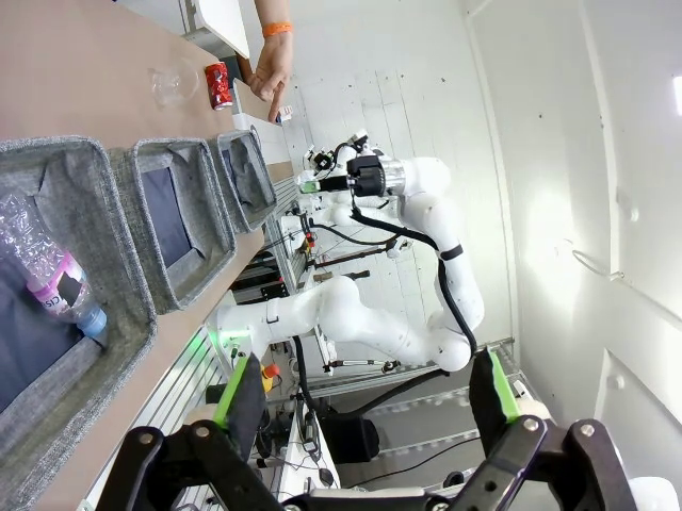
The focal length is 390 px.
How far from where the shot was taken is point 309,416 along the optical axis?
127.2 centimetres

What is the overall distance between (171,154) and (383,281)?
328.4 centimetres

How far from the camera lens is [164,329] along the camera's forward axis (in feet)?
1.73

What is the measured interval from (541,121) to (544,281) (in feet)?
4.43

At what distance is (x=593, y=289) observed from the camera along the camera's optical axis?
7.583 ft

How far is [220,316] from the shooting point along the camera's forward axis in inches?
40.05

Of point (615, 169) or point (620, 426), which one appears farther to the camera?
point (620, 426)

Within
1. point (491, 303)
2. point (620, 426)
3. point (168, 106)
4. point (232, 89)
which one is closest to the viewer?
point (168, 106)

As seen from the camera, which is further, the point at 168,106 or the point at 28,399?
the point at 168,106

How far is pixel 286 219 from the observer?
2.12 m

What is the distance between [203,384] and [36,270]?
2.227 ft

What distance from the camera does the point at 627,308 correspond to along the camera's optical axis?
1944 mm

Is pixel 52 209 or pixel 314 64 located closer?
pixel 52 209

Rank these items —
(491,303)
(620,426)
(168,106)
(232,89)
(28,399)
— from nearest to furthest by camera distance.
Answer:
(28,399) → (168,106) → (232,89) → (620,426) → (491,303)

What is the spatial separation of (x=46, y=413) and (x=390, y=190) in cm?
76.0

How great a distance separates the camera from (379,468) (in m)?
3.00

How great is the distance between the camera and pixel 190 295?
19.61 inches

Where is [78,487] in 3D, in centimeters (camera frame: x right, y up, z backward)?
(-26.3, -22.3, -26.9)

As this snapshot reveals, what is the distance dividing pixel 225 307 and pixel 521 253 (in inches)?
122.34

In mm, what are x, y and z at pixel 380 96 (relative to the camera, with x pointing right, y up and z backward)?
(339, 1544, -3373)

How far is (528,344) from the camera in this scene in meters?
3.55

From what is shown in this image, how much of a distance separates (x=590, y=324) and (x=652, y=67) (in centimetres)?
181.0

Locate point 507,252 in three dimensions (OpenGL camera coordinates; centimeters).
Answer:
(166.0, 9.2, -370.1)
